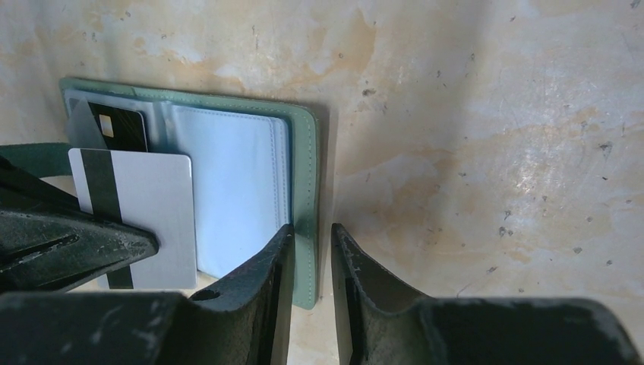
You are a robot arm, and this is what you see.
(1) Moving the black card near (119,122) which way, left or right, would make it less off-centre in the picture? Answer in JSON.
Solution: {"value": "right"}
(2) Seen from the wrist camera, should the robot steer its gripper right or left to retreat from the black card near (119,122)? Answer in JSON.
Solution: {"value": "right"}
